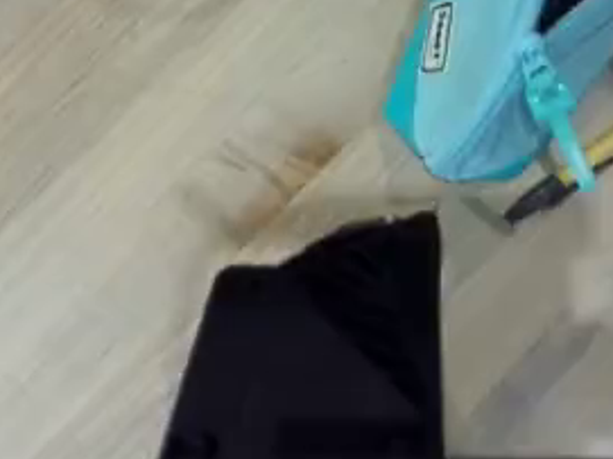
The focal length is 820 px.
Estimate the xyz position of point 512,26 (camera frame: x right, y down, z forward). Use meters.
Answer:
(0.082, -0.082, 0.319)

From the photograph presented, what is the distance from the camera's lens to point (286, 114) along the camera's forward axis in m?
0.424

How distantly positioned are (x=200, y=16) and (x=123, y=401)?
0.195m

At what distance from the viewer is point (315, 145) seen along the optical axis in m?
0.422

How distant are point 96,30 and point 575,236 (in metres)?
0.266

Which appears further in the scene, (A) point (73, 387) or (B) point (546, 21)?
(A) point (73, 387)

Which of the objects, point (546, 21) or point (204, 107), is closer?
point (546, 21)

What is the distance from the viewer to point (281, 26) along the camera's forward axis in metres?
0.427

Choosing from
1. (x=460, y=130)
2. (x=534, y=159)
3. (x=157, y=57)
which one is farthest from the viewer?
(x=157, y=57)

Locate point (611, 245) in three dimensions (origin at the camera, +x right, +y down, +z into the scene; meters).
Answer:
(0.155, 0.009, 0.402)

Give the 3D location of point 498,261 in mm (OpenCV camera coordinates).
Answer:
(97, 16, 409)

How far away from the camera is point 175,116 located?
1.413 feet

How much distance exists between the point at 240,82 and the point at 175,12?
50 millimetres

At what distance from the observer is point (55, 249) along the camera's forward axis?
1.424ft

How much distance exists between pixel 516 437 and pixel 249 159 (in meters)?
0.193

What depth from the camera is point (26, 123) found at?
439mm

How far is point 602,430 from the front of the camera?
399 mm

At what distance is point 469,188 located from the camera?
0.412 metres

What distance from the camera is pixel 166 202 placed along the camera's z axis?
1.407 ft

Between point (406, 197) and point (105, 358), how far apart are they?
16.6 centimetres

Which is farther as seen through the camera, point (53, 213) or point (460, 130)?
point (53, 213)

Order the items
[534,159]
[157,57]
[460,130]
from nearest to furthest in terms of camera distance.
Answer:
1. [460,130]
2. [534,159]
3. [157,57]

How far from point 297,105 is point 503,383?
0.174 m
